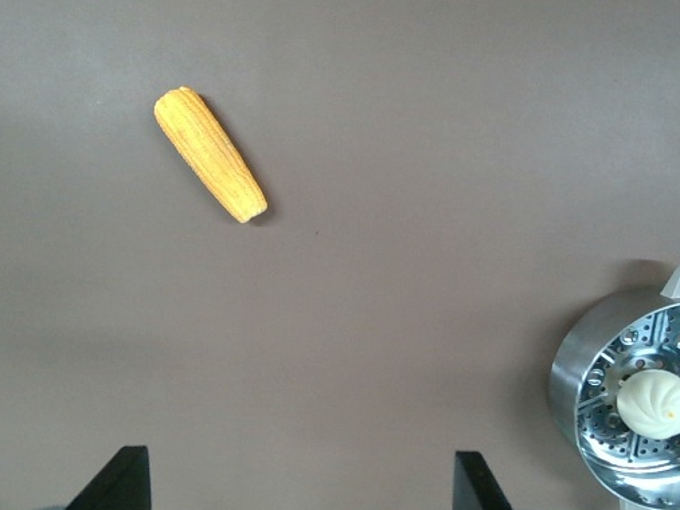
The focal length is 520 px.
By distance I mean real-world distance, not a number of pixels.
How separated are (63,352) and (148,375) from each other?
0.107 meters

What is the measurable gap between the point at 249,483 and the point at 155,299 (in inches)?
10.23

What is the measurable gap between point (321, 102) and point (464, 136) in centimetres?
15.9

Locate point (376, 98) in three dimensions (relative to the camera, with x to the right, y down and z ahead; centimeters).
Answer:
(4.0, -16.8, 56.5)

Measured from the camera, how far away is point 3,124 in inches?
22.98

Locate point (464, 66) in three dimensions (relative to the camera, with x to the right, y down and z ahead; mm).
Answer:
(132, -200, 557)

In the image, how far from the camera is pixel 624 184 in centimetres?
57.1

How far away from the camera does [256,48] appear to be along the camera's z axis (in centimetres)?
56.2

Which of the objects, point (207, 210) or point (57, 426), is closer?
point (207, 210)

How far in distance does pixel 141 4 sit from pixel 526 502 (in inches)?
28.83

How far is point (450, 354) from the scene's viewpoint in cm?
60.9

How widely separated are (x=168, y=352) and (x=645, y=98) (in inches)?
23.88

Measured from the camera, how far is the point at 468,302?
1.963 feet

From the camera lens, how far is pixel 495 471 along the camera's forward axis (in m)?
0.631

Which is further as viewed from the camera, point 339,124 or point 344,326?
point 344,326

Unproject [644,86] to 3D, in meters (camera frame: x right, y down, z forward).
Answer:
(0.324, -0.179, 0.554)

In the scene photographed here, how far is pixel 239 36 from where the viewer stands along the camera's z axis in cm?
56.0

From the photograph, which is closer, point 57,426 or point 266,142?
point 266,142

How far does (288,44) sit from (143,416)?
47.0cm

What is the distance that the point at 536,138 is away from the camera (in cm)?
56.6

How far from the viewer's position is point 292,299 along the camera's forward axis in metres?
0.605
